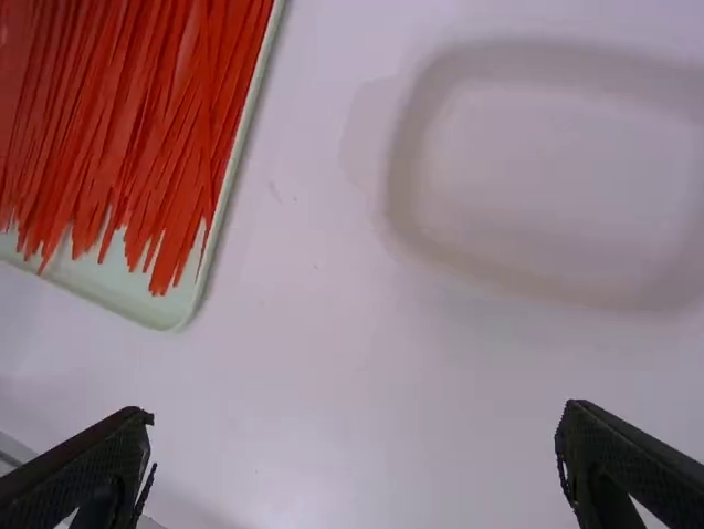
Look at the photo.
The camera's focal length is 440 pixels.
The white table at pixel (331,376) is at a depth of 30.1 cm.
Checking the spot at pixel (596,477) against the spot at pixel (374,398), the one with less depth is the spot at pixel (596,477).
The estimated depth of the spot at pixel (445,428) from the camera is 28.1 cm.
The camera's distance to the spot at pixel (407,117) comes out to 28.1 cm.
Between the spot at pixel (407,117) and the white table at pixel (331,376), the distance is 18.1 cm.
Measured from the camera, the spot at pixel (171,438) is 33.8 cm away.
